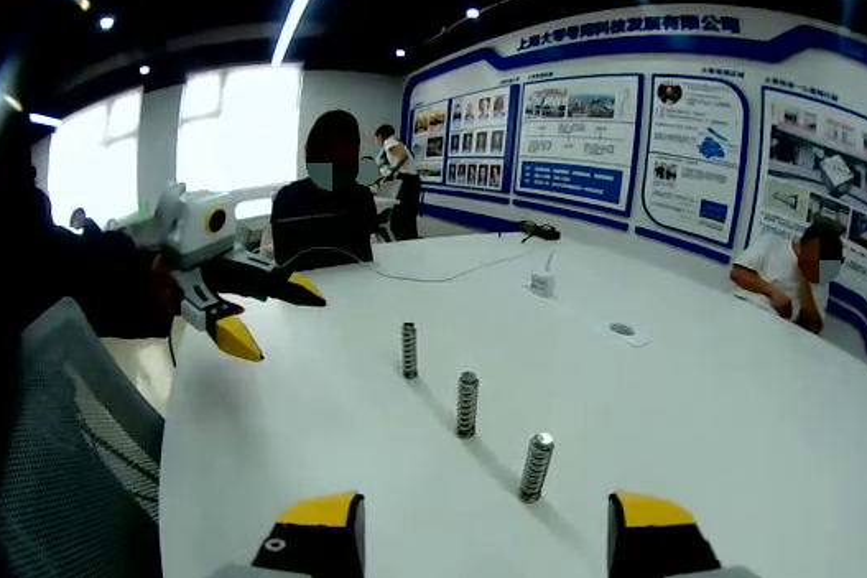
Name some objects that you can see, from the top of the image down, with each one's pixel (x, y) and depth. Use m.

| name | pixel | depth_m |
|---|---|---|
| white glue bottle | [542, 284] | 0.585 |
| metal spring | [408, 331] | 0.326 |
| metal spring | [468, 386] | 0.254 |
| metal spring | [542, 445] | 0.198 |

